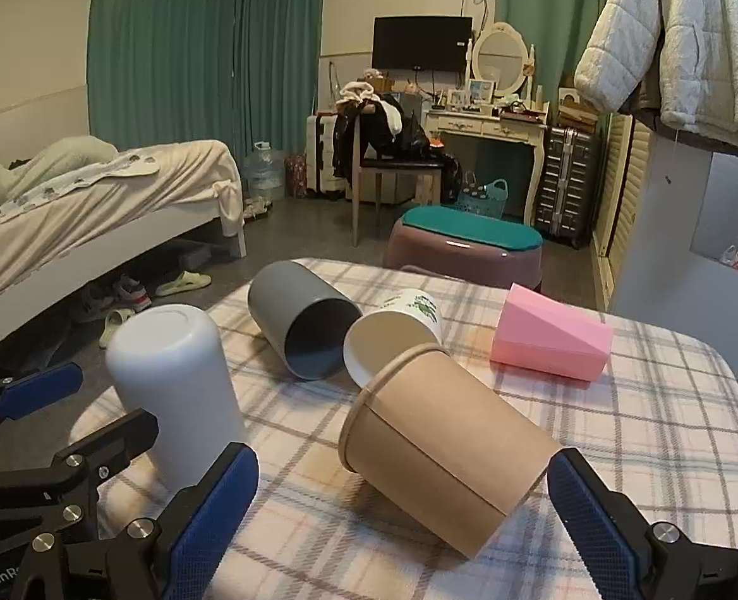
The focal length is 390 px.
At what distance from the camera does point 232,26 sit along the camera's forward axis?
2.875 meters

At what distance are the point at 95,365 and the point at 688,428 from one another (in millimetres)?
1528

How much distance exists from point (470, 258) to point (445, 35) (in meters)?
2.354

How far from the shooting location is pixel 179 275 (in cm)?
169.3

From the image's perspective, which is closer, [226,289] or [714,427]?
[714,427]

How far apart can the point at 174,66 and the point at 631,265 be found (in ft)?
11.369

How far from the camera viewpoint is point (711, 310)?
2.924 ft

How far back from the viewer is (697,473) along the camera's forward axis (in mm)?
191

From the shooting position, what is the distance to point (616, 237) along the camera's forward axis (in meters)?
1.588

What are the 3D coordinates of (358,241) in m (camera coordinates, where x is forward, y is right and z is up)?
(2.077, -0.058, 0.312)

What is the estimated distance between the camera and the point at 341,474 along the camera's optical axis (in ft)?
0.737

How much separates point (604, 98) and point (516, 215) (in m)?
1.680

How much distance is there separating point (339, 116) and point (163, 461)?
191.7 centimetres

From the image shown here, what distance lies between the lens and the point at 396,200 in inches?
105.04

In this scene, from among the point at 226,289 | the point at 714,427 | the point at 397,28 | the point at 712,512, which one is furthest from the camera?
the point at 397,28

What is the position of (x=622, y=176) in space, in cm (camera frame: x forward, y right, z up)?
(150.6, 117.7, 62.4)

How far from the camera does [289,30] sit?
9.220 ft

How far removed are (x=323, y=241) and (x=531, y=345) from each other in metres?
1.875

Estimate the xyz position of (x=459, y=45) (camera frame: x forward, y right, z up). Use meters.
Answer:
(2.225, 0.570, 1.780)

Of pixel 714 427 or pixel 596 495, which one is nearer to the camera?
pixel 596 495

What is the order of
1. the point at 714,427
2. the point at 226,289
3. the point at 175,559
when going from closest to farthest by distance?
the point at 175,559, the point at 714,427, the point at 226,289

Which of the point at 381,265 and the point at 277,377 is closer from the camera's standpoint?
the point at 277,377

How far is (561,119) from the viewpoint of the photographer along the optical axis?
1.888m
